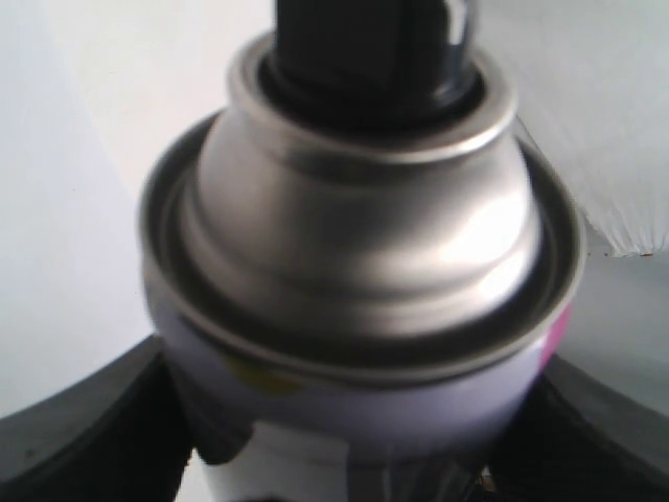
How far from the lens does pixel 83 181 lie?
0.214m

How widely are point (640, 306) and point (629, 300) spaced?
1.5 cm

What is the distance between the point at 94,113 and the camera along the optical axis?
0.222m

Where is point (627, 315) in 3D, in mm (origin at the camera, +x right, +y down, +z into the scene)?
(411, 116, 728)

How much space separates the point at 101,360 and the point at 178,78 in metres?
0.145

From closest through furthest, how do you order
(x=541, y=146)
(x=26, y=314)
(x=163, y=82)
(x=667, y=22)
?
(x=26, y=314)
(x=163, y=82)
(x=667, y=22)
(x=541, y=146)

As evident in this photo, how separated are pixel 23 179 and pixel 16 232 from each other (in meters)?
0.020

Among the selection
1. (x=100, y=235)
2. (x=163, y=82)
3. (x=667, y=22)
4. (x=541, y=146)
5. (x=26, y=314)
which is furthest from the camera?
(x=541, y=146)

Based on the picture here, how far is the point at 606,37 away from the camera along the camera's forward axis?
23.69 inches

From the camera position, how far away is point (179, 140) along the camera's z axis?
0.264m

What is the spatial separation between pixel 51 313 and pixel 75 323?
0.036 feet

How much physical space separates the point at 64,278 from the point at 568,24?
616mm

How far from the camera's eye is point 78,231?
21.0 centimetres

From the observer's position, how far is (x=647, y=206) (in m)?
0.668

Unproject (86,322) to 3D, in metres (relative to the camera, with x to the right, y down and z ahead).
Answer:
(-0.099, 0.036, 0.208)

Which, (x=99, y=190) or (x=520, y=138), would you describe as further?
(x=520, y=138)

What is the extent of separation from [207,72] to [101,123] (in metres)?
0.084

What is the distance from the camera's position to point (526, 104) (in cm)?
67.7

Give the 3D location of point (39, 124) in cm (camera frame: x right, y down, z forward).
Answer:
(-11.3, -4.1, 19.9)

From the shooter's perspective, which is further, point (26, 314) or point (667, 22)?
point (667, 22)

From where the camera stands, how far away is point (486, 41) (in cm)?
65.7

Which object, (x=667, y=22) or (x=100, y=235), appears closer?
(x=100, y=235)

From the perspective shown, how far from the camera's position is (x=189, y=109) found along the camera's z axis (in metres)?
0.276
